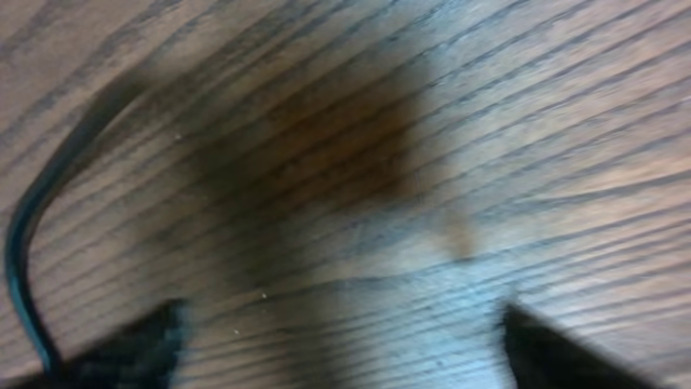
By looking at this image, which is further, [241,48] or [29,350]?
[29,350]

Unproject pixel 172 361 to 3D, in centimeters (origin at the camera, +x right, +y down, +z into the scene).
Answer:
(-4.3, 4.1, 8.5)

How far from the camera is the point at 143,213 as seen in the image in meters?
0.111

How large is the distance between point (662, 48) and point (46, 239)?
0.189m

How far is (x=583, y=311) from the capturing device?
0.114 meters

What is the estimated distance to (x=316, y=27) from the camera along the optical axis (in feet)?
0.296

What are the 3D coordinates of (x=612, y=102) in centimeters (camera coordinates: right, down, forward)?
(7.1, -2.5, 9.3)

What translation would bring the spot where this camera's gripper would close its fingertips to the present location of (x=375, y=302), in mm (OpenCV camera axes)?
(11, 2, 22)

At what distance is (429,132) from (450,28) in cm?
2.7

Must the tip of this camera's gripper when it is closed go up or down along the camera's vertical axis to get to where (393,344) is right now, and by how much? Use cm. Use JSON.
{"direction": "down", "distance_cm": 1.9}

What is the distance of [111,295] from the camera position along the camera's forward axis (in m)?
0.122

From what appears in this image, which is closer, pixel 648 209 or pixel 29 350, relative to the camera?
pixel 648 209

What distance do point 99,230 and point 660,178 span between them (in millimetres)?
171

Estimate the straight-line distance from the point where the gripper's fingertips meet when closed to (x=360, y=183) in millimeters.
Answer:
38

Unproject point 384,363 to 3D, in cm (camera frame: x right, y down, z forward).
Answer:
(1.4, 6.1, 12.6)

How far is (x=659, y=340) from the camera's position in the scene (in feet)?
0.383

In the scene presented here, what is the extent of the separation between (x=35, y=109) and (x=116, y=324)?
0.077 metres

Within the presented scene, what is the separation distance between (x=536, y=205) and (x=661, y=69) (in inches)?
1.79

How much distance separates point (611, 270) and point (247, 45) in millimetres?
127

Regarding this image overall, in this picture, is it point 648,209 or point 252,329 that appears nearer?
point 648,209

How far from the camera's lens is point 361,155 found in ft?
0.331

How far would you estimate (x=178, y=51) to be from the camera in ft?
0.309

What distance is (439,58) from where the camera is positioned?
91mm

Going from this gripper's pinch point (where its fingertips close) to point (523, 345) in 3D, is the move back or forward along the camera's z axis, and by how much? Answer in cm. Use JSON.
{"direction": "back", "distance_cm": 1.7}

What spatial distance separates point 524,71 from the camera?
91 mm
